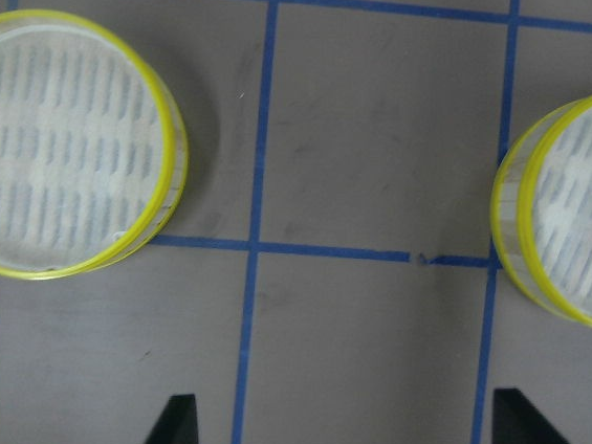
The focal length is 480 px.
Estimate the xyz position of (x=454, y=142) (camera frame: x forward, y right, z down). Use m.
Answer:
(0.473, 0.156, -0.078)

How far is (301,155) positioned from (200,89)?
4.48 inches

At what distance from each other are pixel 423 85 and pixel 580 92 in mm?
161

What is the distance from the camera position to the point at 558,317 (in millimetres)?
481

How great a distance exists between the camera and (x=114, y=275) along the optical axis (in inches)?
18.31

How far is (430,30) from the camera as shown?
46.7 centimetres

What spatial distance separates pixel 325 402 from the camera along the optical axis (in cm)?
47.5

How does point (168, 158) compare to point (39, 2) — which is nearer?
point (168, 158)

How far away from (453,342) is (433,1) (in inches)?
13.23

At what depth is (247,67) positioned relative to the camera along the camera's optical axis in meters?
0.463

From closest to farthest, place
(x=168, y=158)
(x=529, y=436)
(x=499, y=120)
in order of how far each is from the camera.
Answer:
(x=529, y=436) < (x=168, y=158) < (x=499, y=120)

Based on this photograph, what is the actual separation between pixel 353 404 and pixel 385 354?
58mm

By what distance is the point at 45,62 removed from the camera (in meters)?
0.415

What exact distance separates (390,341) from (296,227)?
0.480 feet

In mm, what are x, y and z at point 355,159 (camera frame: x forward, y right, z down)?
(469, 58, -61)

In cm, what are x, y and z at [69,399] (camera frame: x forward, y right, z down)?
(46.9, -21.7, 17.0)

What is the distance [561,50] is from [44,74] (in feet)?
1.583

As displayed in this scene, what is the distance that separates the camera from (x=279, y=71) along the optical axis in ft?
1.524

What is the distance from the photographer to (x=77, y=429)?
1.543ft

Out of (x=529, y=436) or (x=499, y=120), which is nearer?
(x=529, y=436)

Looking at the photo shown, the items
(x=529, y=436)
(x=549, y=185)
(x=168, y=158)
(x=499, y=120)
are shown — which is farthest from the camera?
(x=499, y=120)

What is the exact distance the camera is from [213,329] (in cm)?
47.0

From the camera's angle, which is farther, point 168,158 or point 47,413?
point 47,413
